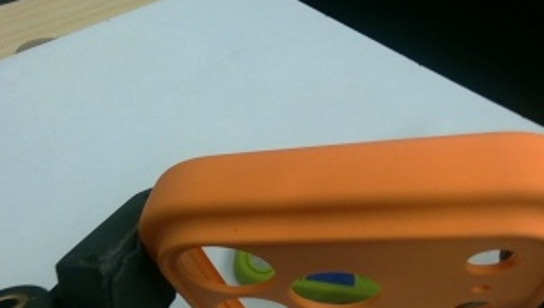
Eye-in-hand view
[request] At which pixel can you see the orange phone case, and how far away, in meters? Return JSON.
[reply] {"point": [381, 234], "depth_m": 0.056}
